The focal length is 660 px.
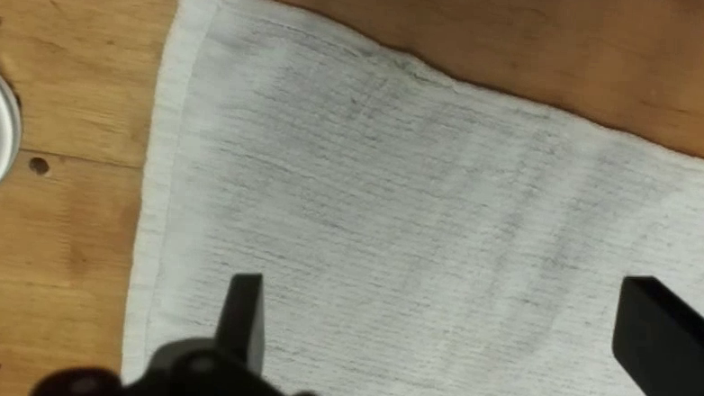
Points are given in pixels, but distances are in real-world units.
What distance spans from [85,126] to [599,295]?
0.283 meters

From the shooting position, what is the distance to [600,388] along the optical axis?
398mm

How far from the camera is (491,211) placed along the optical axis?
342 mm

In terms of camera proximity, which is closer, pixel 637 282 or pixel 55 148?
pixel 637 282

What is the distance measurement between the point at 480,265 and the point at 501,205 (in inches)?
1.43

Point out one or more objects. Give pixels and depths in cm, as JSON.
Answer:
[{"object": "cloth", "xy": [413, 177], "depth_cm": 33.2}]

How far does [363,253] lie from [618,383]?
17.8 centimetres

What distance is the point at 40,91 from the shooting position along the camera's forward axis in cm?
30.4

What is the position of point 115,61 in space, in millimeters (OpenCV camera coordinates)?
(-109, -63, 299)

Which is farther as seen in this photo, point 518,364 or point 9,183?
point 518,364

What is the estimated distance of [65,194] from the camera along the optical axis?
0.329 meters

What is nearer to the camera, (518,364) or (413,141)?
(413,141)

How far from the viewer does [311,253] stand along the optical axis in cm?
34.8

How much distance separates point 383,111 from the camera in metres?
0.314

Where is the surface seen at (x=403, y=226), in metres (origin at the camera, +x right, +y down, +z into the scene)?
(0.026, 0.015, 0.344)

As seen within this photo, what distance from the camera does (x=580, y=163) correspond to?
33.2 cm

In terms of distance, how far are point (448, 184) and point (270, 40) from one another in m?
0.113

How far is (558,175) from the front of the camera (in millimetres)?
334
